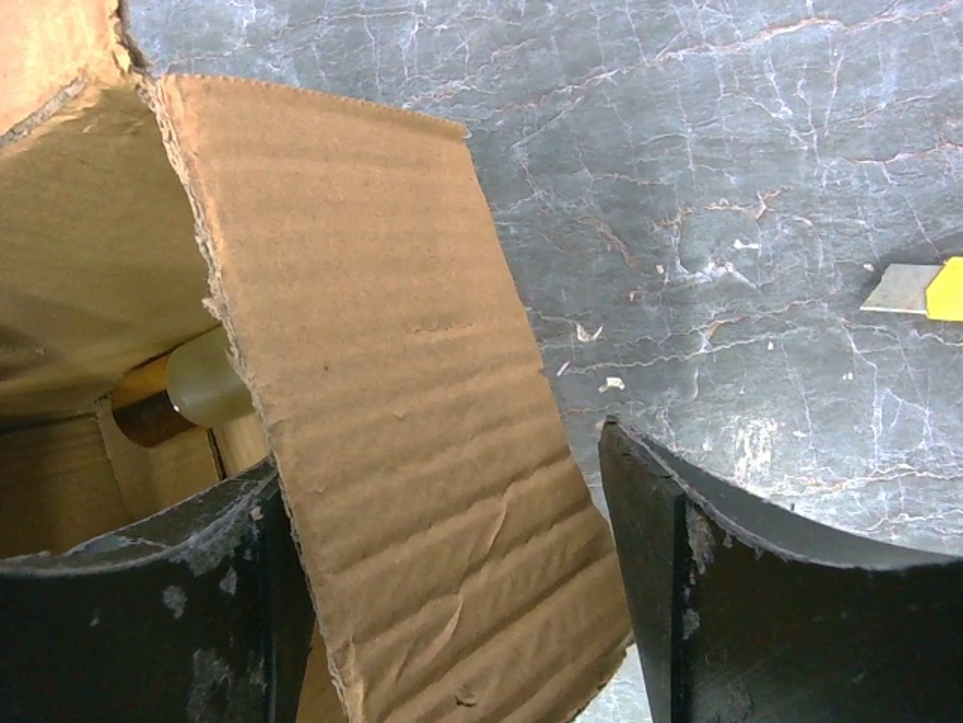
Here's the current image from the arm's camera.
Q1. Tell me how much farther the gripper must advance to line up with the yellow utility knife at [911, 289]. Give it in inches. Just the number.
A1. 2.9

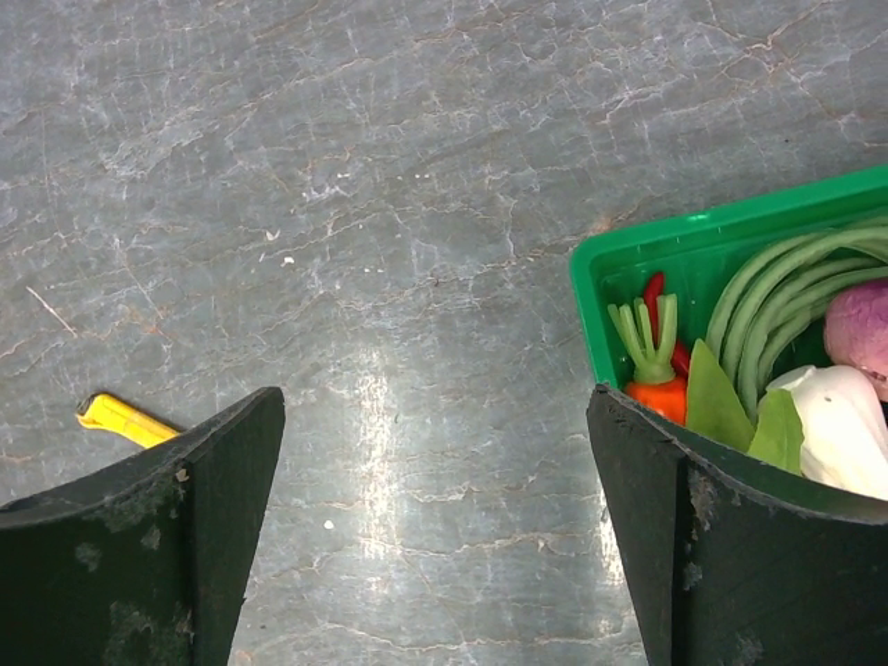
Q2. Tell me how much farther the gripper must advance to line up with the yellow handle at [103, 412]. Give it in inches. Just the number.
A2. 6.1

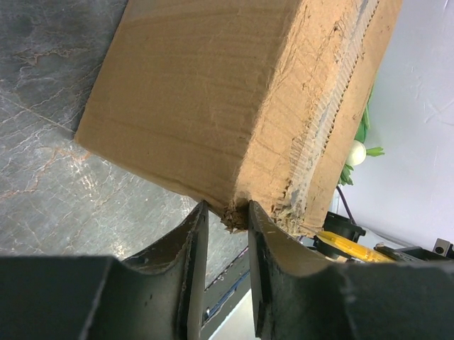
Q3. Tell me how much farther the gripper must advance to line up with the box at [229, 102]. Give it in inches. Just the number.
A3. 1.6

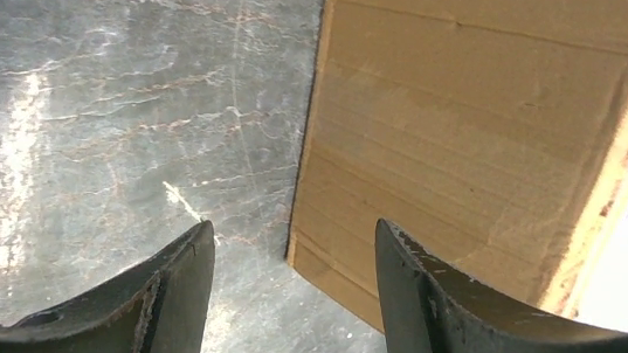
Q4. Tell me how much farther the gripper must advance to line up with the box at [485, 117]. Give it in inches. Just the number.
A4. 3.0

